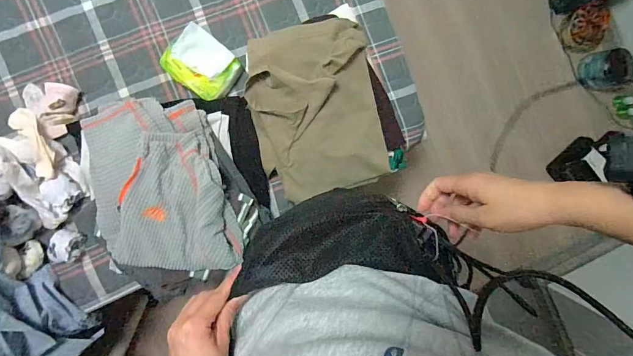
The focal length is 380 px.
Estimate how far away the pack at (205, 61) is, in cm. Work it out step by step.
Opposite edges: (173, 41), (230, 90)
Physical size ~ 15.3 cm
Size in the image = sqrt((230 - 173)**2 + (90 - 41)**2) = 75 px
Depth = focal length * physical size / size in the image = 380 * 15.3 / 75 = 77.5 cm
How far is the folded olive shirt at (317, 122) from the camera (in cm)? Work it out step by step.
Opposite edges: (297, 25), (330, 190)
Physical size ~ 31.9 cm
Size in the image = sqrt((330 - 297)**2 + (190 - 25)**2) = 168 px
Depth = focal length * physical size / size in the image = 380 * 31.9 / 168 = 72.2 cm
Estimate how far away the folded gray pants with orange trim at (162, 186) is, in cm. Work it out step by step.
Opposite edges: (154, 98), (154, 269)
Physical size ~ 30.3 cm
Size in the image = 269 - 98 = 171 px
Depth = focal length * physical size / size in the image = 380 * 30.3 / 171 = 67.3 cm
